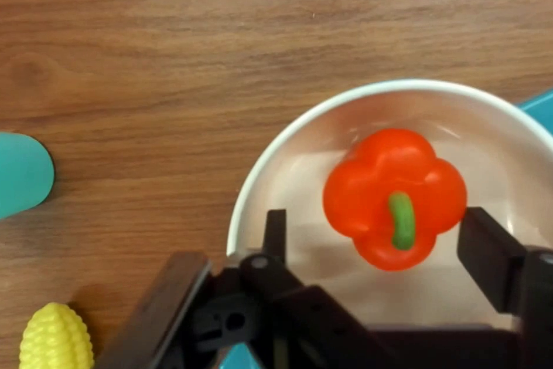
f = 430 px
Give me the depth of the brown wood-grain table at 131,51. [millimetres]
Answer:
approx. 218 millimetres
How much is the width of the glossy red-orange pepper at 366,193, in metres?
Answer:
approx. 0.048 metres
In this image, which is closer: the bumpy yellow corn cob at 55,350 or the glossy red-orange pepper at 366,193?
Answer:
the glossy red-orange pepper
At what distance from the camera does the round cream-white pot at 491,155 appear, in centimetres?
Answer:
approx. 17.8 centimetres
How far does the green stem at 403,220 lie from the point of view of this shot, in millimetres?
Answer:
approx. 153 millimetres
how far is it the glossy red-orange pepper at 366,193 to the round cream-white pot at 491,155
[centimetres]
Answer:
approx. 5.8 centimetres
